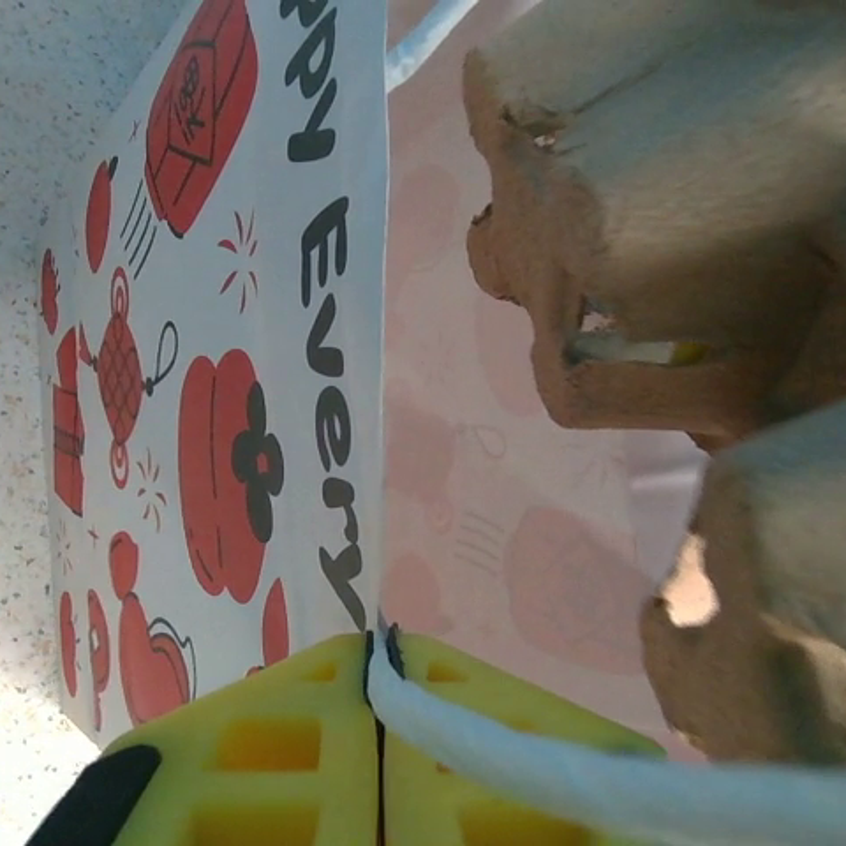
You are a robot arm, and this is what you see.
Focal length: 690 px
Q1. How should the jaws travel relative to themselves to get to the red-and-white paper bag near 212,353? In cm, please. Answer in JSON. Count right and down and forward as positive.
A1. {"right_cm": -3.8, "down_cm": -1.8, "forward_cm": 7.3}

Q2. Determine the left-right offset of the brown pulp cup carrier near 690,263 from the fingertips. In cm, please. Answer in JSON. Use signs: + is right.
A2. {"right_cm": 4.5}

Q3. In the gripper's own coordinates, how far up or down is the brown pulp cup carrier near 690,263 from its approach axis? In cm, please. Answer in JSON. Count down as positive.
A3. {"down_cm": -4.8}

